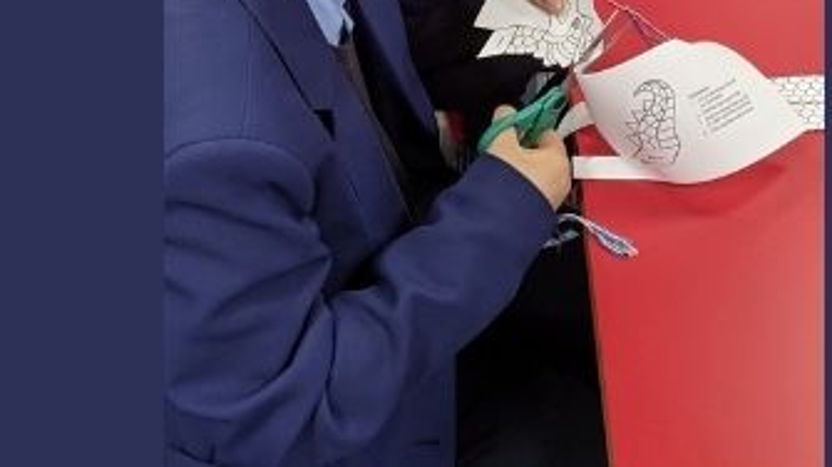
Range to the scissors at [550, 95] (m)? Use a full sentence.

The estimated depth of the scissors at [550, 95] from the camera is 1.63 m.

